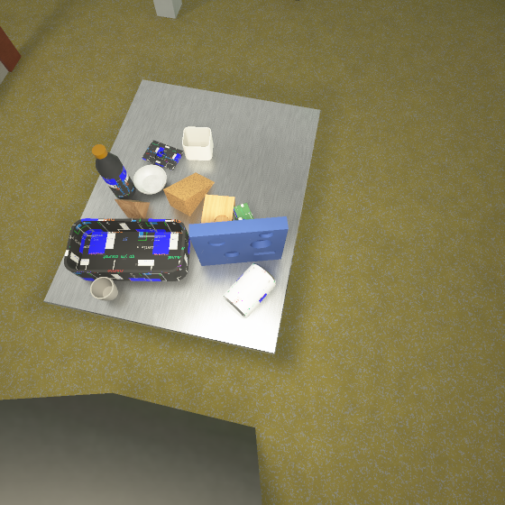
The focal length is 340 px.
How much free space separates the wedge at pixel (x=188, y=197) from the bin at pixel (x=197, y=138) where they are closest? Roughly 0.040 meters
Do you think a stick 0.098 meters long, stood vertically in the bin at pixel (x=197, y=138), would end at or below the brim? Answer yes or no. No
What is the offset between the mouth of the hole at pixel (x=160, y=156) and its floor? Roughly 0.008 meters
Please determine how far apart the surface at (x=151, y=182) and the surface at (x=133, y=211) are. Roughly 0.117 meters
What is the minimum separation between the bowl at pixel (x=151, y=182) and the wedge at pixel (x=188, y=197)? Roughly 0.037 meters
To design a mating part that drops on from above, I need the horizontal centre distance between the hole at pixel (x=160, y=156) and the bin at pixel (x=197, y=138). Roughly 0.108 meters
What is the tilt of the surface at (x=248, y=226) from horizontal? Roughly 1 degree
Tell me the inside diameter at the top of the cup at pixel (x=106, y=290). Roughly 0.046 meters
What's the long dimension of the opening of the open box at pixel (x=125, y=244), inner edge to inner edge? Roughly 0.257 meters
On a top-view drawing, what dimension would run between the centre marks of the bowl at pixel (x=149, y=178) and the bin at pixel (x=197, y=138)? Roughly 0.164 meters
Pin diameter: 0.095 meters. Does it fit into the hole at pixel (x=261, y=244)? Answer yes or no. No
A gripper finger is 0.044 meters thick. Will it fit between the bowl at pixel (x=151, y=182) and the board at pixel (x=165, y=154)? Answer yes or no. No
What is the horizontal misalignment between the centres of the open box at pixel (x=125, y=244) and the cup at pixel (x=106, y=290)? Roughly 0.108 meters
